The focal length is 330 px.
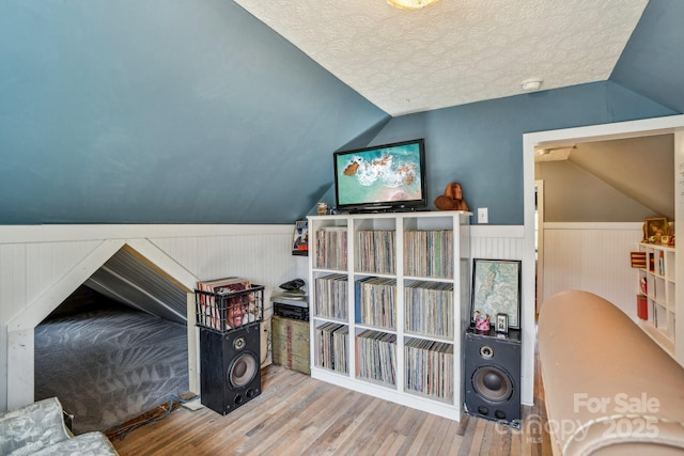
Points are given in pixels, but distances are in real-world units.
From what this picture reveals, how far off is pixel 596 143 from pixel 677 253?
3.96 feet

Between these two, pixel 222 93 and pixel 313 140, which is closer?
pixel 222 93

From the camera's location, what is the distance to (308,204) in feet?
10.4

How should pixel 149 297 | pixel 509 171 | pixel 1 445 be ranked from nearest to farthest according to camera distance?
pixel 1 445, pixel 509 171, pixel 149 297

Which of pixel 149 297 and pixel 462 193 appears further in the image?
pixel 149 297

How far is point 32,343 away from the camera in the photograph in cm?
173

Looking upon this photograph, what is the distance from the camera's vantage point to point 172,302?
11.6ft

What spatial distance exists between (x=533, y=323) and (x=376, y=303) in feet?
3.63

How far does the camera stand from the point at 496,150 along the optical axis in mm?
2424

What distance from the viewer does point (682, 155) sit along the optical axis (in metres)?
2.04

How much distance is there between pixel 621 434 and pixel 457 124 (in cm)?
259

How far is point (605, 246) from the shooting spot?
3.75 meters

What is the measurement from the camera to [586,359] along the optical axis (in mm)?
375

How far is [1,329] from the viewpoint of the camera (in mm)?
1634

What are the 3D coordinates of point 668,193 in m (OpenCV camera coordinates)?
(2.78, -0.29, 2.84)

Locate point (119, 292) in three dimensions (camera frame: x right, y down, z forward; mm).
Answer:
(-2810, 809, 4195)

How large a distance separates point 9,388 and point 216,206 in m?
1.43

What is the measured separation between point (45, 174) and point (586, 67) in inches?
113

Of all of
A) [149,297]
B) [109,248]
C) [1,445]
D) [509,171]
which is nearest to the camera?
[1,445]

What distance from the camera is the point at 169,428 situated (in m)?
2.10

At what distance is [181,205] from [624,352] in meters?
2.30

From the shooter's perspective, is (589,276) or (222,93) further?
(589,276)

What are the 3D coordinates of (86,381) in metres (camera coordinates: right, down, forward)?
(-2.10, 1.26, 2.73)
